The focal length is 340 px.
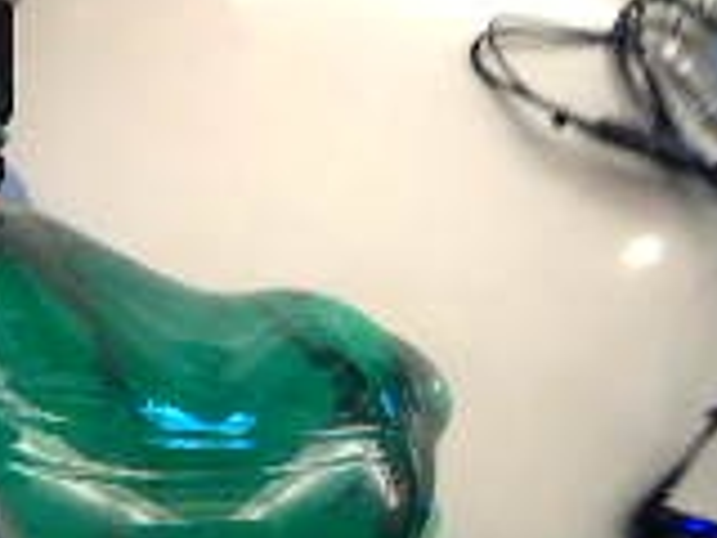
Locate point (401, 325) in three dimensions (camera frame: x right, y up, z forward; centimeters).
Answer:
(2.2, -2.9, 17.3)

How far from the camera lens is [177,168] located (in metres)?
0.184

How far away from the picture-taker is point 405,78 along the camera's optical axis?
18.7 cm

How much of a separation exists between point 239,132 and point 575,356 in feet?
0.766

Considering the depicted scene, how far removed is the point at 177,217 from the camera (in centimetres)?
18.1

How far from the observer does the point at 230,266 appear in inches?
6.99

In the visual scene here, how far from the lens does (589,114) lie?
0.177 m

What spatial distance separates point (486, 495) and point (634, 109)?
0.835 feet

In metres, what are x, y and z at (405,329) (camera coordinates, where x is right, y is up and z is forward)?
(0.024, -0.031, 0.173)

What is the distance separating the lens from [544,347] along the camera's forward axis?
0.556ft

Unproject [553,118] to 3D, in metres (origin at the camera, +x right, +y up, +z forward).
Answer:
(0.113, 0.081, 0.164)

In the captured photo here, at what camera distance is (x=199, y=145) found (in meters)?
0.185

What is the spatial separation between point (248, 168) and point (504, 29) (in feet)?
0.649

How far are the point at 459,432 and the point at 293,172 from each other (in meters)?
0.166

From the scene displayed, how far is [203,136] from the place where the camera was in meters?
0.185

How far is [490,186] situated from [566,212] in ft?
0.161

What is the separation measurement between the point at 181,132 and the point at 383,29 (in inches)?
5.97

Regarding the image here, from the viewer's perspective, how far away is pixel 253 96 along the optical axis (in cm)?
18.8
